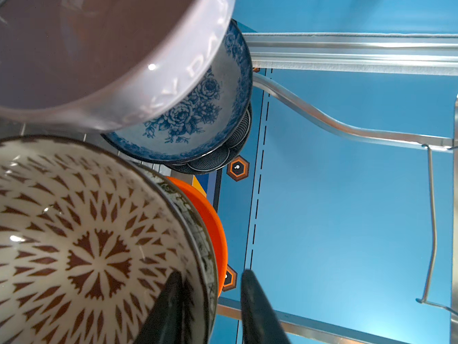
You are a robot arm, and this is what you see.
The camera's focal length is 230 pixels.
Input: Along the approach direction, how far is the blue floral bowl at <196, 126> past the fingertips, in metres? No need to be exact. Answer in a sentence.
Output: The forward distance from the fingertips along the gripper's pointing direction to the blue floral bowl at <196, 126> is 0.12 m.
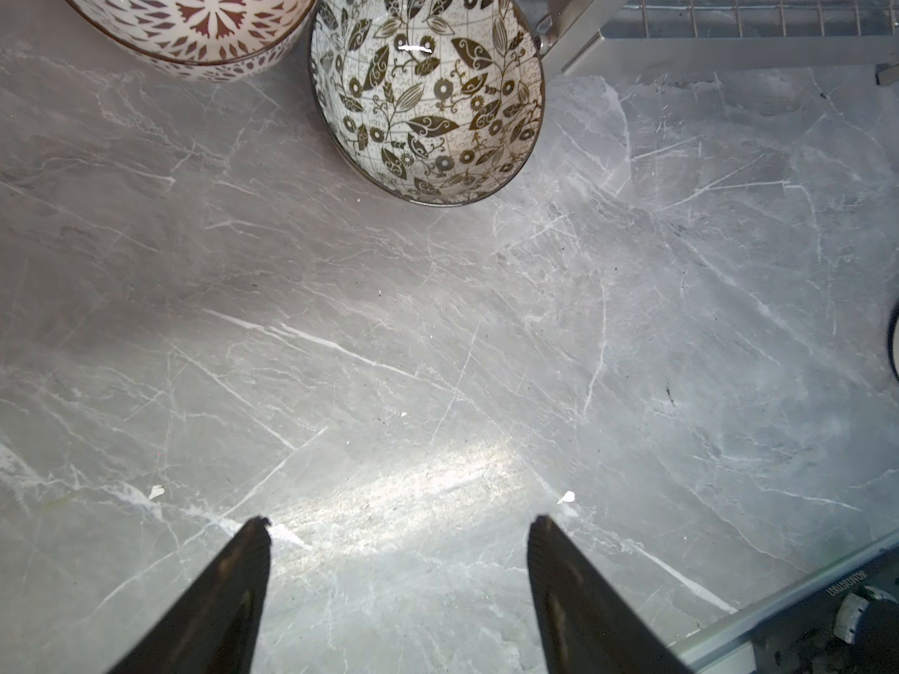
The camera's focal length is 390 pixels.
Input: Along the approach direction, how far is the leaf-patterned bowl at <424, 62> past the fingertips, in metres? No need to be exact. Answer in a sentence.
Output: The forward distance from the fingertips along the gripper's pointing direction to the leaf-patterned bowl at <424, 62> is 0.20 m.
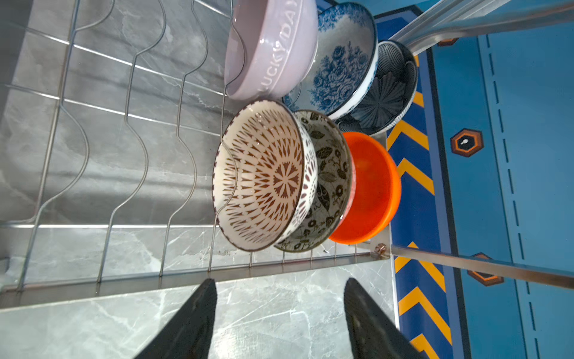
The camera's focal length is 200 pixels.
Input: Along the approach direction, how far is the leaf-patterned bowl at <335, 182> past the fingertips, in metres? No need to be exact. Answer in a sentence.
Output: The forward distance from the fingertips along the gripper's pointing direction to the leaf-patterned bowl at <335, 182> is 0.11 m.
